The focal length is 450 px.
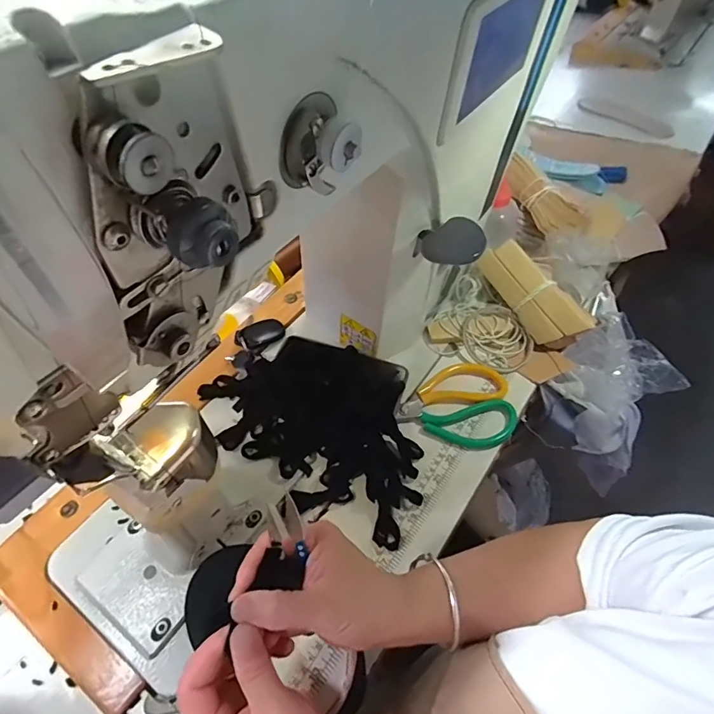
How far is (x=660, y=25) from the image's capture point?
938 mm

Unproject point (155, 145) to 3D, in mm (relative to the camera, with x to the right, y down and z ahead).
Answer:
(-55, -58, 124)

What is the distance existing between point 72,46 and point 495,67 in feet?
0.92

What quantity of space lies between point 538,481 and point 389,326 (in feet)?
2.28

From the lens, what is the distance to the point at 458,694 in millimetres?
291

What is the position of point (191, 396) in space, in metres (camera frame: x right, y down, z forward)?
(-0.187, 0.044, 0.510)

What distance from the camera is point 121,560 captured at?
1.335ft

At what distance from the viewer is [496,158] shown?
0.45 m

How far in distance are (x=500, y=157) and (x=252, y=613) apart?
17.48 inches

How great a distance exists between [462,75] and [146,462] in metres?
0.31

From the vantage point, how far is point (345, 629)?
277 millimetres

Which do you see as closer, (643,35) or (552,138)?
(552,138)

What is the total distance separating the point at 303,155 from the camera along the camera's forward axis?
18.7 centimetres

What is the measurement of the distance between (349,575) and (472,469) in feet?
0.71

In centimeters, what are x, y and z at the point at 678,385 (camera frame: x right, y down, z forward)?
(40.7, 3.6, 57.1)

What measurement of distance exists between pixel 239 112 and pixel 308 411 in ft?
1.17

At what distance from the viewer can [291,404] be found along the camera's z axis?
48.4cm

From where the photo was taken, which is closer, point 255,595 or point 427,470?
point 255,595

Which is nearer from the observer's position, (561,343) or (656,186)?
(561,343)

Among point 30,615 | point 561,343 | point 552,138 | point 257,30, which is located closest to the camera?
point 257,30

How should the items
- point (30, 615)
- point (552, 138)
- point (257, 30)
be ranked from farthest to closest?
point (552, 138) → point (30, 615) → point (257, 30)

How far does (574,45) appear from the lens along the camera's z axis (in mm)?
1045

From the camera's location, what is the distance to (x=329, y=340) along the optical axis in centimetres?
56.1
